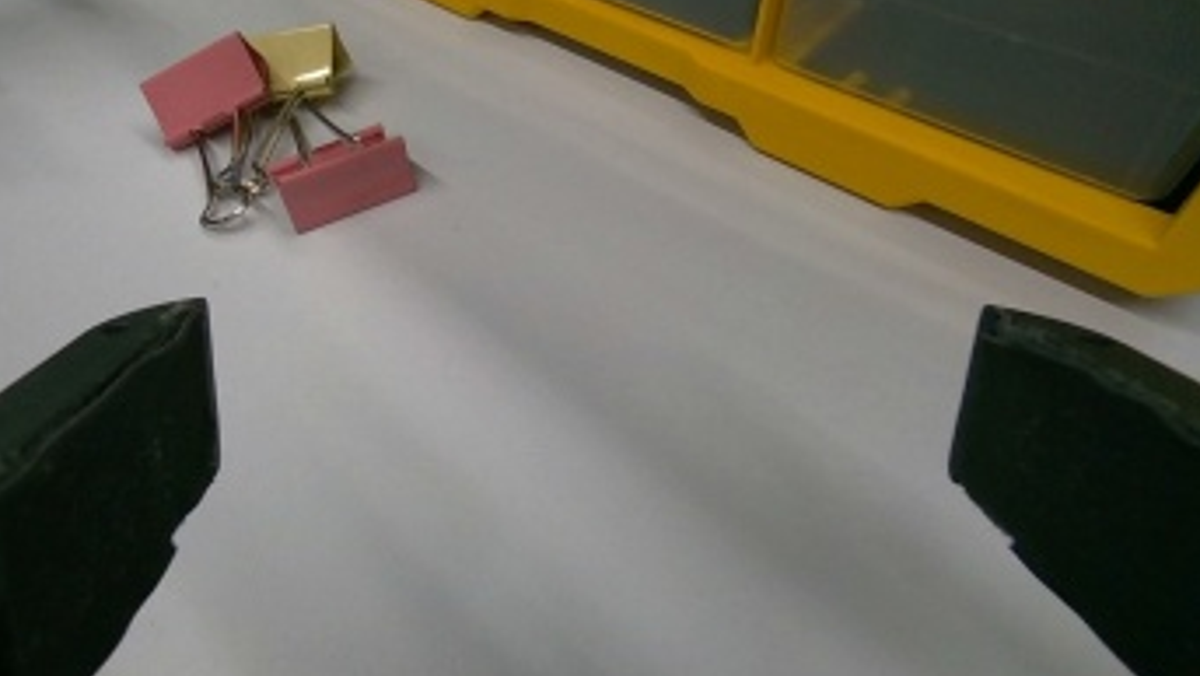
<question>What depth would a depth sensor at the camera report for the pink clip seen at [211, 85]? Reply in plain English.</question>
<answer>It's 11 inches away.</answer>
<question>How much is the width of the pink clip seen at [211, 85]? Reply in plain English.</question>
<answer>About 1 inch.</answer>
